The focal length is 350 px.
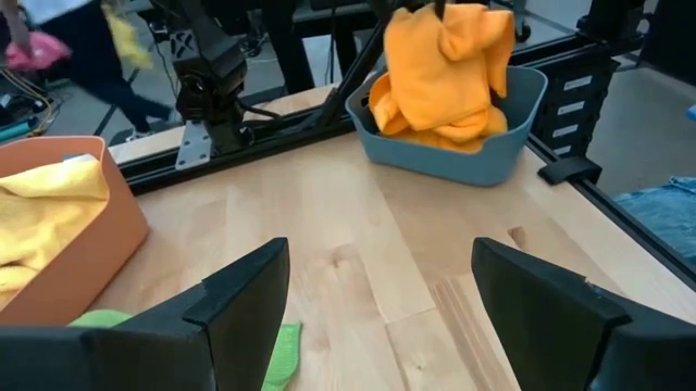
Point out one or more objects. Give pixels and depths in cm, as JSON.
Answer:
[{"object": "dark teal basket", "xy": [480, 156], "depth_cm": 35.0}, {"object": "orange towel", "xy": [442, 60], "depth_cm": 35.2}]

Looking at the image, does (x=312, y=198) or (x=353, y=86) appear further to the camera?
(x=353, y=86)

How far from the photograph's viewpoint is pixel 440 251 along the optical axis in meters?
0.333

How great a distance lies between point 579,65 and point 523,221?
0.337 m

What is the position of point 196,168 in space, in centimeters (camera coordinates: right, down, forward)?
(-21.9, -4.3, 49.7)

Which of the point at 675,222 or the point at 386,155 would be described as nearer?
the point at 386,155

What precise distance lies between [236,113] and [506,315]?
0.474 metres

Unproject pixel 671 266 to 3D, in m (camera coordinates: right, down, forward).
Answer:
(0.257, 0.054, 0.280)

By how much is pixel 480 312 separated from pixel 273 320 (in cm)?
23.6

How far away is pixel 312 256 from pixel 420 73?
0.218 m

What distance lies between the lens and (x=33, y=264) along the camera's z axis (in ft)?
1.127

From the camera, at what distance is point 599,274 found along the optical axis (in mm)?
286

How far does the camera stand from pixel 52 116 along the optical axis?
3323 millimetres

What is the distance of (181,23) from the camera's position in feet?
1.307

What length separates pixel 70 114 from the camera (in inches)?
128.49

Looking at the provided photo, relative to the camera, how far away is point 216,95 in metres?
0.444

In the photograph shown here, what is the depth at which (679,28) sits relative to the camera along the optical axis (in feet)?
5.768
